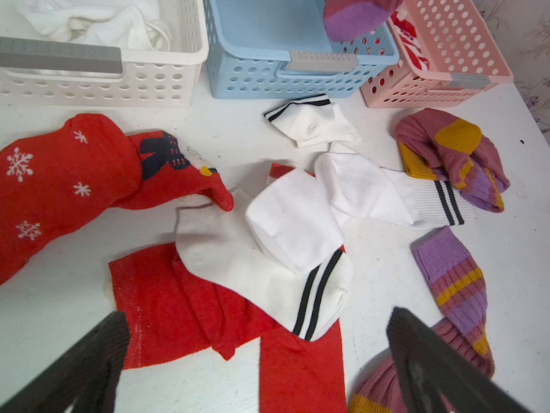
Please report the distance between the fingertips and the white sock @ <218, 249>. Measure in centimeters. 13.9
